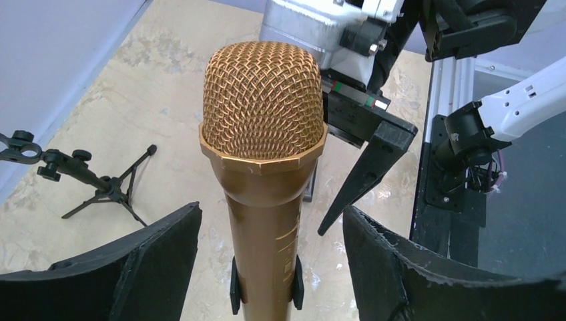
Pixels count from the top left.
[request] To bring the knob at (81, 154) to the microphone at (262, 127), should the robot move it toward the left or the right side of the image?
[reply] Right
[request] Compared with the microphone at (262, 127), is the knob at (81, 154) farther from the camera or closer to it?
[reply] Farther
